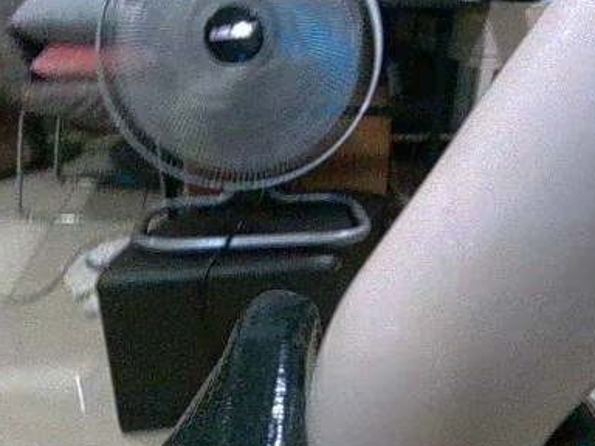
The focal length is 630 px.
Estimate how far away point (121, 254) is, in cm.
95.8
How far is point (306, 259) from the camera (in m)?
0.946
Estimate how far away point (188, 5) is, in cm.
91.6
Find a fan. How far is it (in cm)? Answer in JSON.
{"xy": [239, 34], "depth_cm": 90.2}
